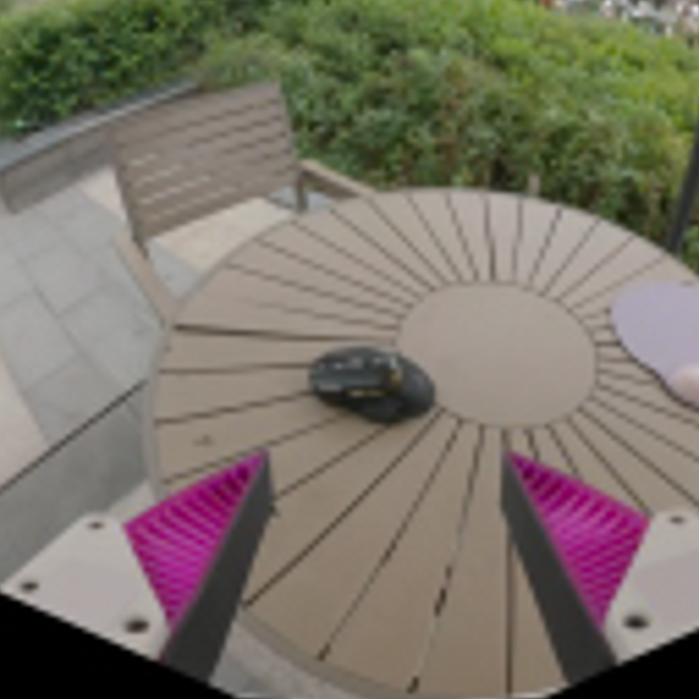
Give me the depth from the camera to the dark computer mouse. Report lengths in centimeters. It's 47.9 centimeters away.
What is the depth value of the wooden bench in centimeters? The camera is 101.0 centimeters from the wooden bench.
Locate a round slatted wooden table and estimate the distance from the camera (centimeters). (492, 283), 64.6 centimeters
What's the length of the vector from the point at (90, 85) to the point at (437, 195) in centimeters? It comes to 298.6 centimeters.
